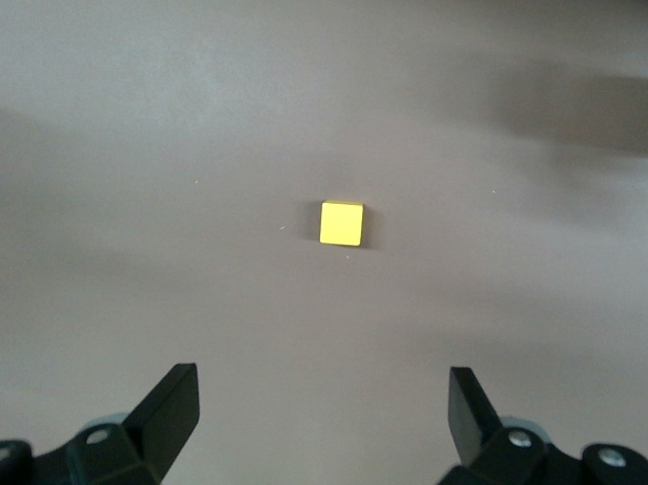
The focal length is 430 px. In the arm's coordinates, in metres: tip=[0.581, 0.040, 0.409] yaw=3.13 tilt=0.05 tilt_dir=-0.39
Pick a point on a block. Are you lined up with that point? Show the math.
Block: at (341, 223)
Spot straight below the gripper: (357, 241)
Gap right in the image ≈ -0.019 m
Gap up in the image ≈ 0.024 m
Image right, in the arm's axes = (cos(yaw), sin(yaw)) = (cos(3.13), sin(3.13)) = (-1.000, 0.012)
Image up, in the arm's axes = (-sin(yaw), cos(yaw)) = (-0.012, -1.000)
Move = gap right × image right + gap up × image up = -0.019 × (-1.000, 0.012) + 0.024 × (-0.012, -1.000) = (0.019, -0.024) m
New position = tip + move = (0.581, 0.040) + (0.019, -0.024) = (0.600, 0.016) m
Distance to move = √(0.019² + (-0.024)²) = 0.031 m
Lined up (within 0.02 m)? 0.031 ≥ 0.02, so no
